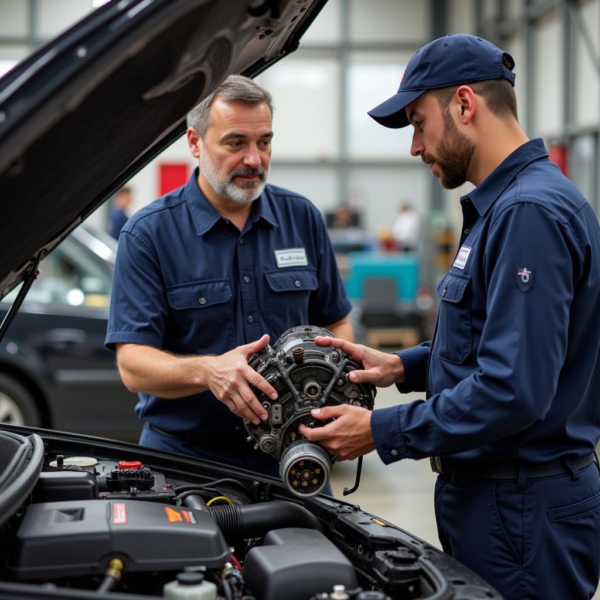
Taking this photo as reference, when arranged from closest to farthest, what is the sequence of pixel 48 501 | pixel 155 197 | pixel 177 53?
1. pixel 177 53
2. pixel 48 501
3. pixel 155 197

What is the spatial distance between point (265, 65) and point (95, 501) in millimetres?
1248

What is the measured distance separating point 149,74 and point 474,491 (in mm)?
1054

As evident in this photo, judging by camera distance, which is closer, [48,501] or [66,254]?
[48,501]

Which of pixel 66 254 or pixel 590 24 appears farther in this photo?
pixel 590 24

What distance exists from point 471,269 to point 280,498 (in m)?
0.73

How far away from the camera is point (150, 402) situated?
2.38 metres

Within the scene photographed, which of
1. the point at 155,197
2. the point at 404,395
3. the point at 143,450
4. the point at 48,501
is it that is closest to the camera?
the point at 48,501

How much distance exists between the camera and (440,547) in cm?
385

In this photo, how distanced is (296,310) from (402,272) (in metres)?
8.43

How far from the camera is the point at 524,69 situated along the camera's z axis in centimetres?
1301

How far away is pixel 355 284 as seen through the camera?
10570 millimetres

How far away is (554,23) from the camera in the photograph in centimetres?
1184

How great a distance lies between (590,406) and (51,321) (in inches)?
149

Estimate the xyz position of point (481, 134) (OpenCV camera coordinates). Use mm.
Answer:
(387, -352, 1726)

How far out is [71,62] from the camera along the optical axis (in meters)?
1.18

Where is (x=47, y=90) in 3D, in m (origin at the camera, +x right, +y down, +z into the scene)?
(-0.36, -0.30, 1.17)

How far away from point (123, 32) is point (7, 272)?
2.67 feet

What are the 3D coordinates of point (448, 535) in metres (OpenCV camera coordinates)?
(0.32, 0.52, 1.77)

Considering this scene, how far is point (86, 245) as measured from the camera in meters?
5.16

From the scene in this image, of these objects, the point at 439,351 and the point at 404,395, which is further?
the point at 404,395

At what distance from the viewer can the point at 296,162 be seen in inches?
643

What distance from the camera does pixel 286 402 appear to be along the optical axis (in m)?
1.80
